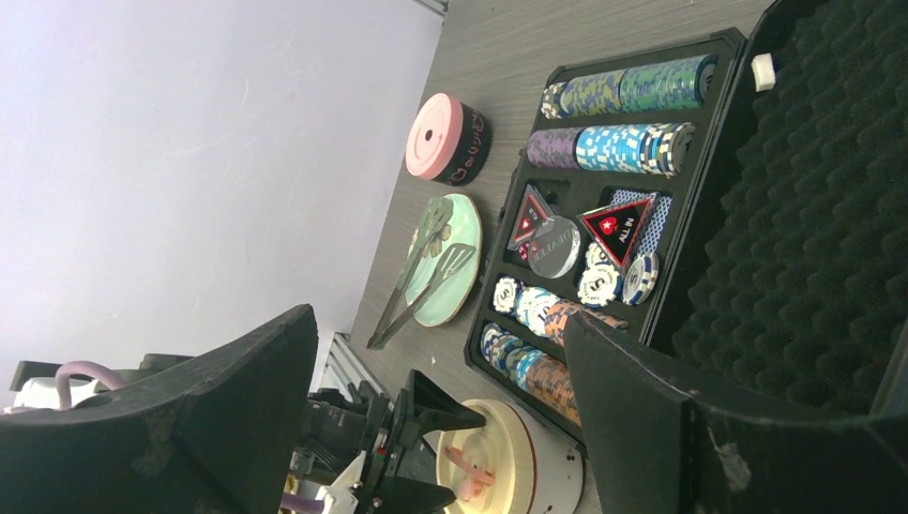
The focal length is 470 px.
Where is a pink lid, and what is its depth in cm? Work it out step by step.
Location: (436, 129)
Opposite edges: (418, 177), (449, 97)
Apparent span = sqrt((449 - 418)**2 + (177 - 97)**2) = 86 px
Real span ~ 11.7 cm
Depth = focal length * real span / apparent span = 470 * 11.7 / 86 = 63.9 cm
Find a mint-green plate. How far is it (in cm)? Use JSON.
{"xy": [445, 300], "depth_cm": 63.4}
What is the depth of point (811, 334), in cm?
21.2
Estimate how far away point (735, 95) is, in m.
0.308
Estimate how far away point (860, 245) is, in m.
0.206
